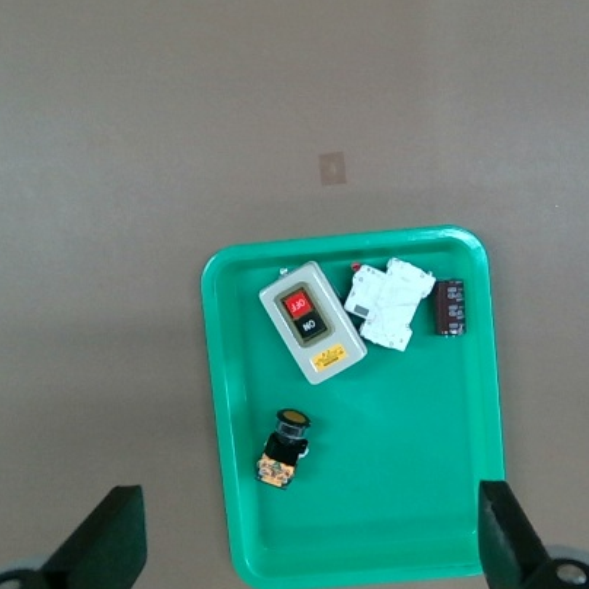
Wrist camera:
Query: 600 mm of clearance, enough for the green tray at (379,506)?
Result: Yep
